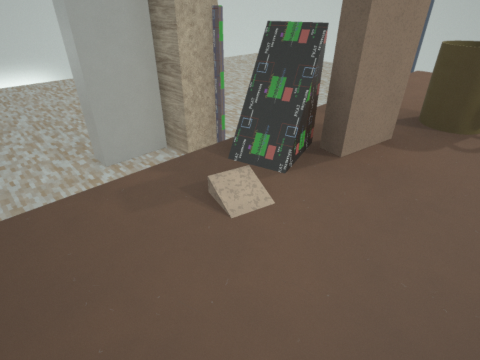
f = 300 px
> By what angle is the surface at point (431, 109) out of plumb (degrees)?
1°.
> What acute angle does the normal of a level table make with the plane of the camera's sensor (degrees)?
31°.
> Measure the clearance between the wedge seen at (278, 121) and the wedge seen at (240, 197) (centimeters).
3.3 cm.
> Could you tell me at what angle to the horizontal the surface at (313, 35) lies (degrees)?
56°.
